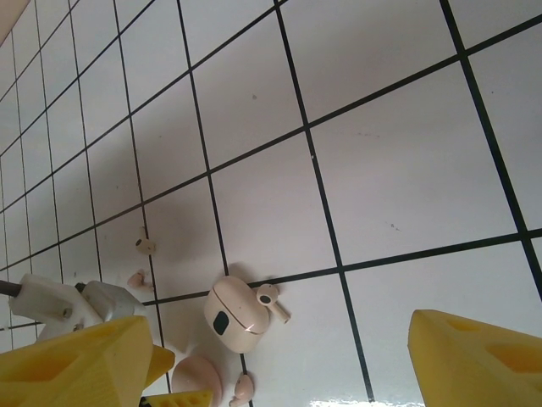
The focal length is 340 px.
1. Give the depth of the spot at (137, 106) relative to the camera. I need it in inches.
About 13.9 inches
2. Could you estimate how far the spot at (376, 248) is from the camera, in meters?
About 0.204 meters
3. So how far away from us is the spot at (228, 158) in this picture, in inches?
About 10.9 inches
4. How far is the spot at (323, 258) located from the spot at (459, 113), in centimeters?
About 11.7 centimeters
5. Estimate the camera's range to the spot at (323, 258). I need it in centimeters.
About 22.5 centimeters
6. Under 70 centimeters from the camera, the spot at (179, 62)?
Yes
